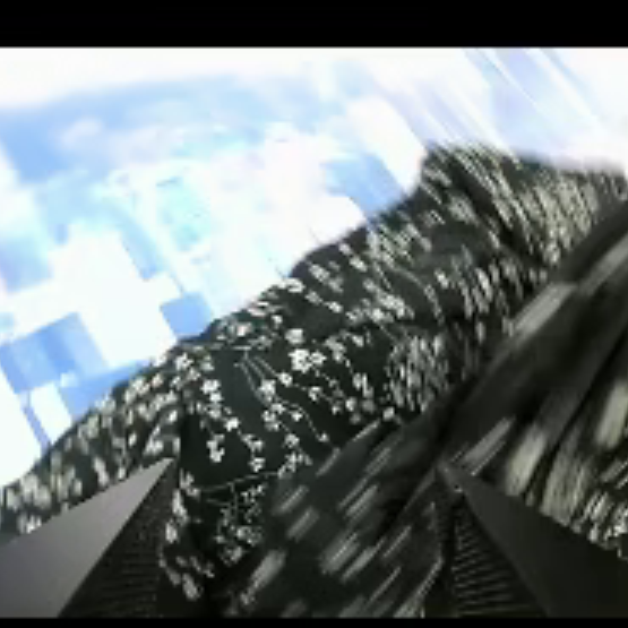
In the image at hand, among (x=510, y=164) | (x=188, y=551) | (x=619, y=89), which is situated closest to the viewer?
(x=188, y=551)

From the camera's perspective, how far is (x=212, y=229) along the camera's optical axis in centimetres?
53.5

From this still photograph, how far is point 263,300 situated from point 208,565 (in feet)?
0.49

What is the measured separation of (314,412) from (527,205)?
7.85 inches

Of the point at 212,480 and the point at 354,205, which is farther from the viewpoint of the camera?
the point at 354,205

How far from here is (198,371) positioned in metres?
0.42

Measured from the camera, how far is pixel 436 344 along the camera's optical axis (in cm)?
46.5

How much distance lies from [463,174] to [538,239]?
0.202 ft

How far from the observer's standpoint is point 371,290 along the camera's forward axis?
0.46 m

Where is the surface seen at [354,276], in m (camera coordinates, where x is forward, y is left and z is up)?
(0.467, -0.023, 0.021)

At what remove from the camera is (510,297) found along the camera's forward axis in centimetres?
51.3

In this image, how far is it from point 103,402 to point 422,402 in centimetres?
17.3

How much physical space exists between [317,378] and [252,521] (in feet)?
0.27

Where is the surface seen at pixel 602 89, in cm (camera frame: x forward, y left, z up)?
(73.6, -25.5, 19.8)

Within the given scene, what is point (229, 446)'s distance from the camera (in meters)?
0.41

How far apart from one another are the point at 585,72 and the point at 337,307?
42.4cm

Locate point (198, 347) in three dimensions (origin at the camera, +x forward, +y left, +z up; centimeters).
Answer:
(43.4, 6.2, -1.8)

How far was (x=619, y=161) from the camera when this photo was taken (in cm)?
69.5

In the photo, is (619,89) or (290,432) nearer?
(290,432)

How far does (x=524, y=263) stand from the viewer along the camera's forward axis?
51.6 cm

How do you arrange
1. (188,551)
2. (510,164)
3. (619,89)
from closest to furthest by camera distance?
(188,551), (510,164), (619,89)

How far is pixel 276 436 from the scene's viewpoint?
41.5cm
